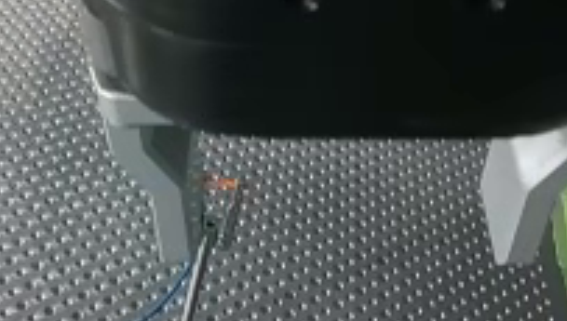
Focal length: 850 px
Of the spot at 199,316 and the spot at 258,210, the one in front from the camera's view is the spot at 199,316.
The z-distance from the camera to the spot at 386,255 is 746 millimeters.
The Euclidean distance from the spot at 414,319 to the spot at 322,297 measures 79 millimeters.
Judging by eye, the spot at 322,297 is 692 millimeters from the camera.
The spot at 551,302 sits 749 millimeters from the camera.
Measured from the camera, the spot at 414,319 is 697 millimeters away.
The distance between the lens and the spot at 76,168 is 739 millimeters.
